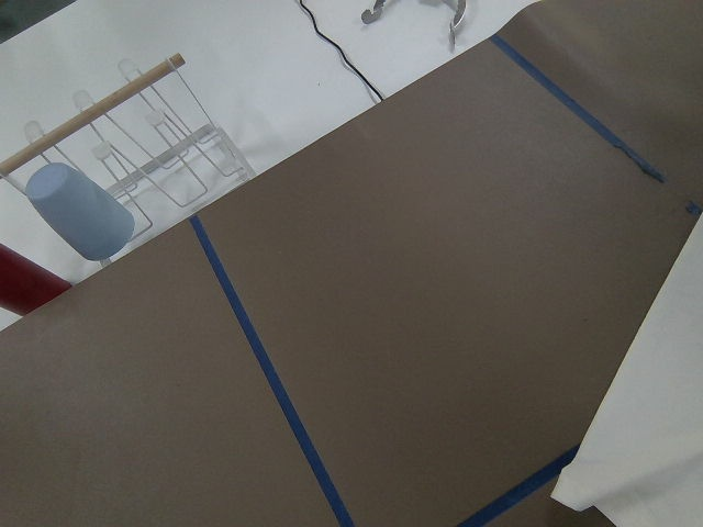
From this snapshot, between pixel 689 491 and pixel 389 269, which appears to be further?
pixel 389 269

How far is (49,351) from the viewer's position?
1.728 feet

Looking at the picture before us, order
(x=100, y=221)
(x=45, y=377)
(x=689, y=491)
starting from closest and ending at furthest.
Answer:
(x=689, y=491), (x=45, y=377), (x=100, y=221)

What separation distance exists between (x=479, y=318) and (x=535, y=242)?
0.092 metres

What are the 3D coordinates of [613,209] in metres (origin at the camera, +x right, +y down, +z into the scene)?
(0.242, -0.053, 0.472)

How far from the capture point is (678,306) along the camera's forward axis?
0.423m

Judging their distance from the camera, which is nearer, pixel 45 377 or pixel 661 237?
pixel 661 237

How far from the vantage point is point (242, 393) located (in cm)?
46.7

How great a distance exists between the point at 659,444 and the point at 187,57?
2.709ft

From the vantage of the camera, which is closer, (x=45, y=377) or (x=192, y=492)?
(x=192, y=492)

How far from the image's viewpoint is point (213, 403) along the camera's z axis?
0.468 meters

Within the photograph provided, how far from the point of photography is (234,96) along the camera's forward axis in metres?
0.777

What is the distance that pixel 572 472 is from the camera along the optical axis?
379 mm

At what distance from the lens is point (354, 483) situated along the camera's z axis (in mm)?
416

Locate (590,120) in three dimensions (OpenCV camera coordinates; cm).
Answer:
(24.2, -14.8, 51.7)

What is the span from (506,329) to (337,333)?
151 mm

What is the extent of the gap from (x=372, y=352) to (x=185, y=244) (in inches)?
9.50

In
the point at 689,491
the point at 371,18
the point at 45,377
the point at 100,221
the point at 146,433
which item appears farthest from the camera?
the point at 371,18

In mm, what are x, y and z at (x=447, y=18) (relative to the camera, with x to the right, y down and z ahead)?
(142, -370, 759)

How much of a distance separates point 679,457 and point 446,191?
0.972 ft

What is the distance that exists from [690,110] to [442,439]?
0.401 metres

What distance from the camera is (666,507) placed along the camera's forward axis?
14.35 inches

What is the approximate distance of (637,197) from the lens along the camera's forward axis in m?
0.472
